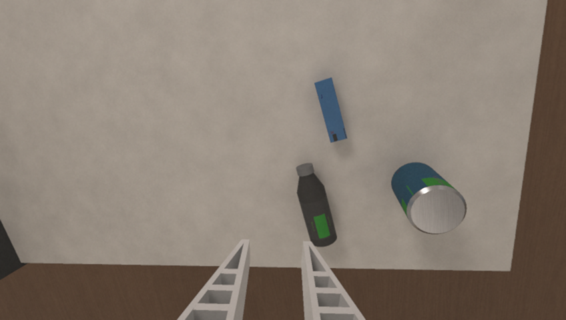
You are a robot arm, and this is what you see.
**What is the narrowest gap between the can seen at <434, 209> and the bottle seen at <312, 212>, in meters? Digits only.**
0.11

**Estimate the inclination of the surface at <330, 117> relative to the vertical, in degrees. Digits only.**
90

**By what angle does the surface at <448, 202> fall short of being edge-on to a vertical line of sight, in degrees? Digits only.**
90

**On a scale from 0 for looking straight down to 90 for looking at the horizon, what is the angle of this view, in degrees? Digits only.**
20

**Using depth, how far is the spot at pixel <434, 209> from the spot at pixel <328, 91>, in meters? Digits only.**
0.23

